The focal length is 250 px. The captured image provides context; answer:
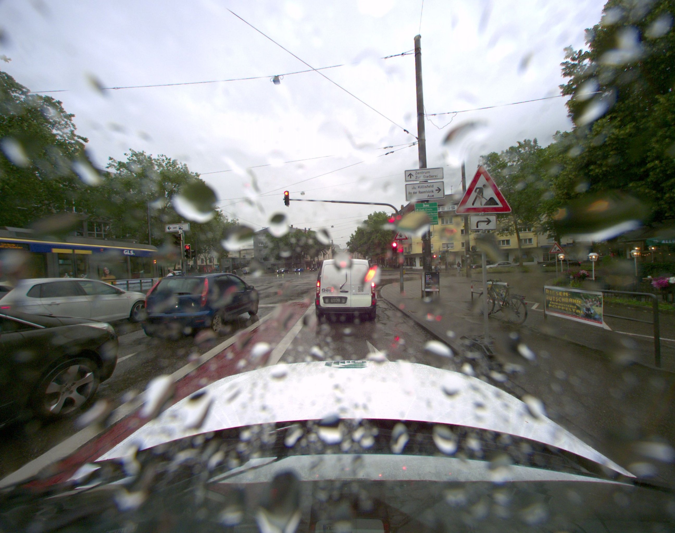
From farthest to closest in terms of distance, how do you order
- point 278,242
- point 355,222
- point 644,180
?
1. point 278,242
2. point 644,180
3. point 355,222

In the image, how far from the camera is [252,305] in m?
8.20

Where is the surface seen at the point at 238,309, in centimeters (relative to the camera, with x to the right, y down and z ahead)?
(-280, 119, 684)

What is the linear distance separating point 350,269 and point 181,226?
12.7 meters

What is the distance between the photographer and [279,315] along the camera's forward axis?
8.06 metres

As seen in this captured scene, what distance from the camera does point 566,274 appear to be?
49.4 feet

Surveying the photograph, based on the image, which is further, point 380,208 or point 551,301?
point 380,208

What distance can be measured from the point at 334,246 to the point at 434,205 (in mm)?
6495

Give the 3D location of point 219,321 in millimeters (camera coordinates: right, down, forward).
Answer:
(-2905, 1325, 5960)

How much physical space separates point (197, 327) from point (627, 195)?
20683 millimetres

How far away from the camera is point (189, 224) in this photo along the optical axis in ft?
48.9

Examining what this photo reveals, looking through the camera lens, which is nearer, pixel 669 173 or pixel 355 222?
pixel 355 222

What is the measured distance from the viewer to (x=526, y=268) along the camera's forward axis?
31561 mm

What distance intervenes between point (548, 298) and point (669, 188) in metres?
12.6

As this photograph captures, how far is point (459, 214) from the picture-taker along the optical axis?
12.8 ft

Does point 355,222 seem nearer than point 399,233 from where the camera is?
Yes

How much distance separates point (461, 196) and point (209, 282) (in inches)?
214

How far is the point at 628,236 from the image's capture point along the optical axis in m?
18.7

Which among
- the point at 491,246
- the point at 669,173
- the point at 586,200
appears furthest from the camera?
the point at 491,246

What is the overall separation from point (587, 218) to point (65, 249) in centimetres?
2756

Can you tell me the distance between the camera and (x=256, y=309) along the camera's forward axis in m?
8.27

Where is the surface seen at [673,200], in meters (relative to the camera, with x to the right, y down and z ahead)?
(15.21, -2.93, 11.61)

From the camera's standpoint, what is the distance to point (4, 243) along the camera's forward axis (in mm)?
8965
